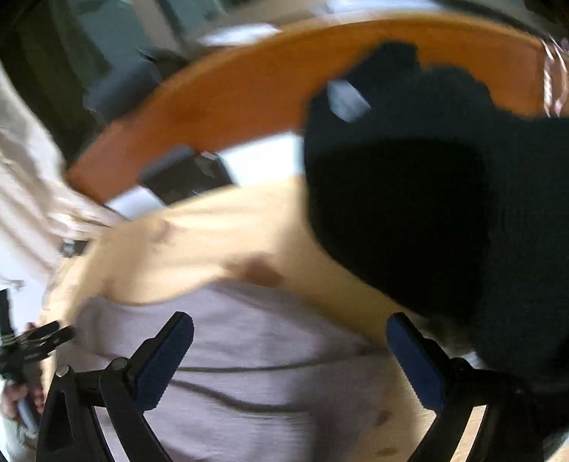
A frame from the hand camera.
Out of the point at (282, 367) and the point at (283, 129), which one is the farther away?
point at (283, 129)
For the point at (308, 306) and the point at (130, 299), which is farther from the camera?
point at (130, 299)
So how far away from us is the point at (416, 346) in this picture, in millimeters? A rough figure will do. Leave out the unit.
70
